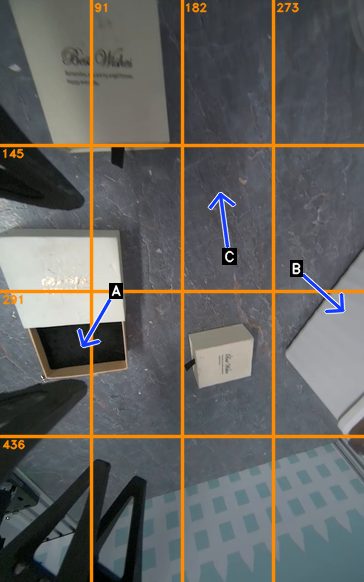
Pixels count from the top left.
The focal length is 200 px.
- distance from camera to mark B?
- 28.1 cm
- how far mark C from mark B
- 22.2 cm
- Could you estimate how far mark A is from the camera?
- 24.5 cm
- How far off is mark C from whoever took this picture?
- 21.7 cm
